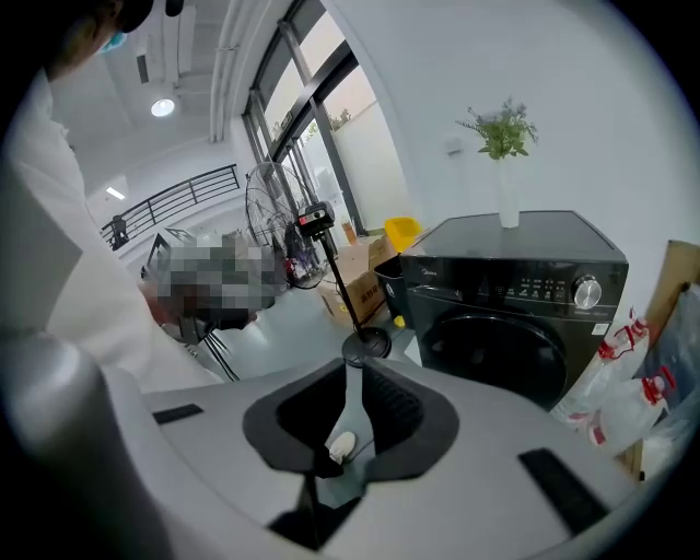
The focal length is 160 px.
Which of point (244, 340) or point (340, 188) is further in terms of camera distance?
point (244, 340)

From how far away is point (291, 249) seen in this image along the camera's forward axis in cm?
309.7

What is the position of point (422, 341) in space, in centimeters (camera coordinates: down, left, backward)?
(25.4, -28.6, -63.0)

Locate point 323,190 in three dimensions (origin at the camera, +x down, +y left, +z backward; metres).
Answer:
(-1.295, 0.435, -2.208)

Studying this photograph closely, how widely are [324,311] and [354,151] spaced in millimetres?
1920

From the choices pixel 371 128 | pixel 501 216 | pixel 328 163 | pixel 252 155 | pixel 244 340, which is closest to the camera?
pixel 501 216

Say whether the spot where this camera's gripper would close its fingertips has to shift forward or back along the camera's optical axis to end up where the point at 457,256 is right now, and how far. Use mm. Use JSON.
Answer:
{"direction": "forward", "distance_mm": 256}

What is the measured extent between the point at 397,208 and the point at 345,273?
830 mm

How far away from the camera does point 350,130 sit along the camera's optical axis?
1.39m

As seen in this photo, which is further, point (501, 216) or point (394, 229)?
point (394, 229)

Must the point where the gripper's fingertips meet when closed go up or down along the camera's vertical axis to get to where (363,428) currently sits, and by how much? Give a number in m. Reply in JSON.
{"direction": "down", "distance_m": 0.786}

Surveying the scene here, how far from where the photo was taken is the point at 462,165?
74.3cm

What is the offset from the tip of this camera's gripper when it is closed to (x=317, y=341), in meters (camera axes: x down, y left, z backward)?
(0.585, 0.361, -1.528)

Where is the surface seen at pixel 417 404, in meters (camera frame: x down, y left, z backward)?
(0.062, -0.032, -0.069)

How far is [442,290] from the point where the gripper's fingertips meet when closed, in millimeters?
425

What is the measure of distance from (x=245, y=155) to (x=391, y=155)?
3.92 metres

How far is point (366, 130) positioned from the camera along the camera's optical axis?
1.28 metres

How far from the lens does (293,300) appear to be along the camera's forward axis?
2.78 metres

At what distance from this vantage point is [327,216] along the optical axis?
0.88 meters

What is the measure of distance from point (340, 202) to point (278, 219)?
5.474 ft

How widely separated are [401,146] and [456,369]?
1333 millimetres

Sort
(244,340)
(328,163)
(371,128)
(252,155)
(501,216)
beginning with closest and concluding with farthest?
(501,216) → (371,128) → (328,163) → (244,340) → (252,155)

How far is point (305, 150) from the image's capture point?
2009 mm

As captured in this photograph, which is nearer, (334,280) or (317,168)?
(334,280)

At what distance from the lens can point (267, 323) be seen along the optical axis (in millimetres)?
2379

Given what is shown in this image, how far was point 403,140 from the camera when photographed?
895 mm

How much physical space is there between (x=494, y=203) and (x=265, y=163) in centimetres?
396.2
